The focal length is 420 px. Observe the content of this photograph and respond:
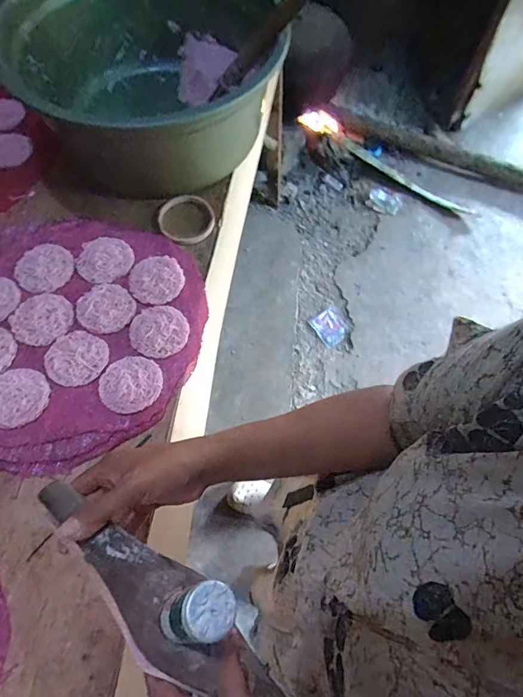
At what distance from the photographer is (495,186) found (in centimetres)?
189.5

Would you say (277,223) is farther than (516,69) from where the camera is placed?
No

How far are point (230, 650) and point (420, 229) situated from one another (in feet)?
5.97

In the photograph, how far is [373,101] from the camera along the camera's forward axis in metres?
1.75

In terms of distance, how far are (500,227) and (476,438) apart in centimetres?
189.7

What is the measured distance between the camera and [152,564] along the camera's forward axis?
336 millimetres

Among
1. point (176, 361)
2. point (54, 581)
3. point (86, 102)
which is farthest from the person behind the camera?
point (86, 102)

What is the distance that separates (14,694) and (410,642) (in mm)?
384

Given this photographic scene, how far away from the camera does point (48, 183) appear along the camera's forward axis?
676mm

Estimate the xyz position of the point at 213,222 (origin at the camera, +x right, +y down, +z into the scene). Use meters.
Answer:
(-0.074, -0.195, 0.650)

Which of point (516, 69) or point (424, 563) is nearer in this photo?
point (424, 563)

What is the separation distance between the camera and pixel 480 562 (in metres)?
0.24

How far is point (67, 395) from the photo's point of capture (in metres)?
0.53

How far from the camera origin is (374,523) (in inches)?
12.76

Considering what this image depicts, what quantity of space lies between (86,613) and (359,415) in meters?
0.35

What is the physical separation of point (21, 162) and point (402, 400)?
70.6 centimetres

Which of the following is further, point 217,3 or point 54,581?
point 217,3

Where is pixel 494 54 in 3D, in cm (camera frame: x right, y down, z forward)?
(97.8, -123.7, 177.4)

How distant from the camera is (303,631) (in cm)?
39.6

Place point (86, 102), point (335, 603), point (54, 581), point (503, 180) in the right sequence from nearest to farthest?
1. point (335, 603)
2. point (54, 581)
3. point (86, 102)
4. point (503, 180)

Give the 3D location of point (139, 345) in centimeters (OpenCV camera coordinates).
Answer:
(-16.3, -0.4, 56.5)

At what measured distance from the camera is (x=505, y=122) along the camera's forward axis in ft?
6.73

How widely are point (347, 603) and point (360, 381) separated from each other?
49.70 inches
